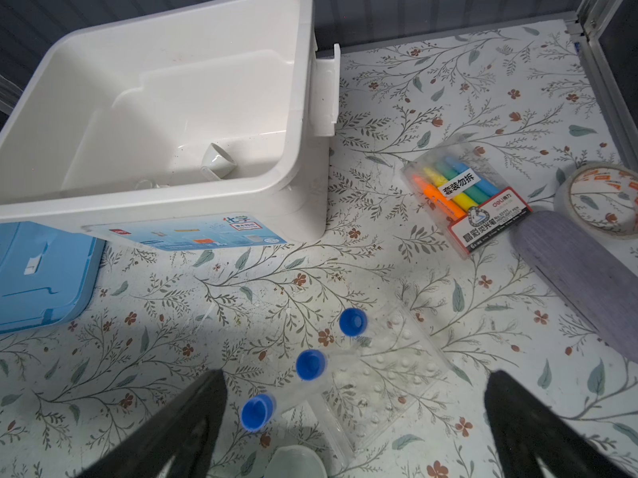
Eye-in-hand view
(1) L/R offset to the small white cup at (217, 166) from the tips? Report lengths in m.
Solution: 0.201m left
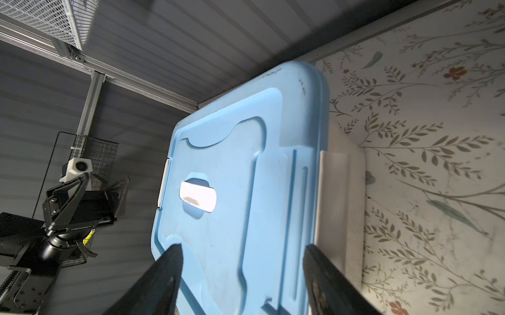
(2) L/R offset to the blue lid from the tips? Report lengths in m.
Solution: 0.005m right
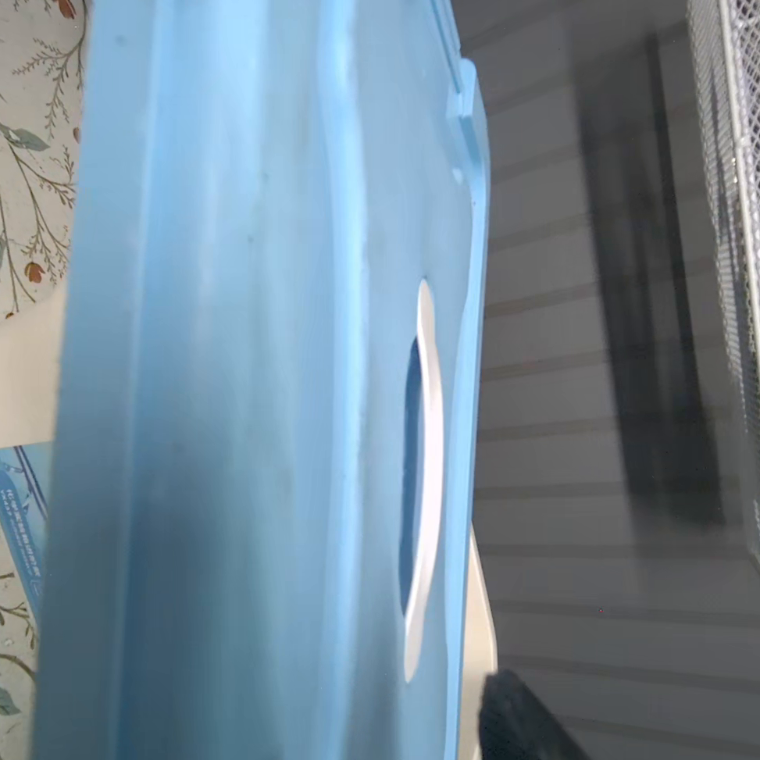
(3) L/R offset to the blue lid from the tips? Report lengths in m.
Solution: 0.007m left
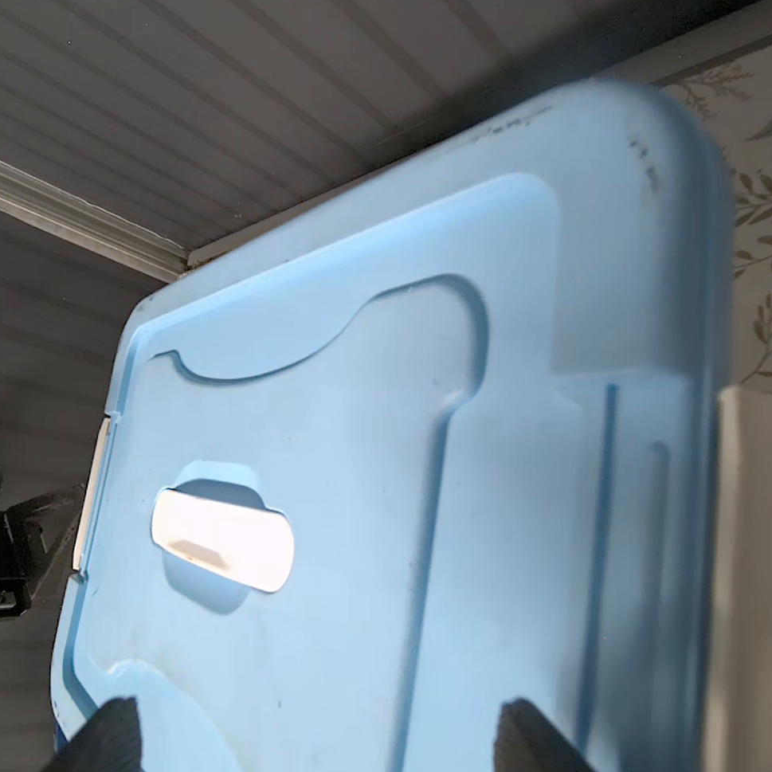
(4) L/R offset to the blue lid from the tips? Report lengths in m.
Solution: 0.032m right
